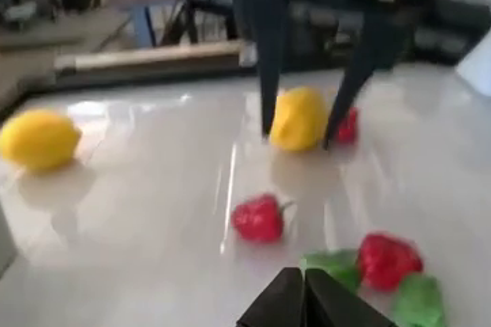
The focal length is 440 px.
**Question:** To make the little red pepper at (388,258)'s bounding box enclose the yellow fruit at (38,136) as well, do you extend it on the left or right side?
(A) right (B) left
**Answer:** B

**Question:** If the little red pepper at (388,258) and the yellow fruit at (38,136) were each laid flat in a case, which would need the shorter case, the little red pepper at (388,258) or the yellow fruit at (38,136)?
(A) the yellow fruit (B) the little red pepper
**Answer:** B

**Question:** If both sat the same distance from one lamp, which of the little red pepper at (388,258) or the yellow fruit at (38,136) would cast the larger shadow?
(A) the little red pepper (B) the yellow fruit
**Answer:** B

**Question:** Would moving the little red pepper at (388,258) rightward in the camera view bring it horizontally closer to the yellow fruit at (38,136)?
(A) no (B) yes
**Answer:** A

**Question:** Zoomed in at the top of this image and scrolling down, which of the little red pepper at (388,258) or the yellow fruit at (38,136) comes into view first?
(A) the yellow fruit (B) the little red pepper
**Answer:** A

**Question:** Suppose a cable pulls the yellow fruit at (38,136) and the little red pepper at (388,258) toward the lens at the same speed. Does the yellow fruit at (38,136) arrive first?
(A) no (B) yes
**Answer:** A

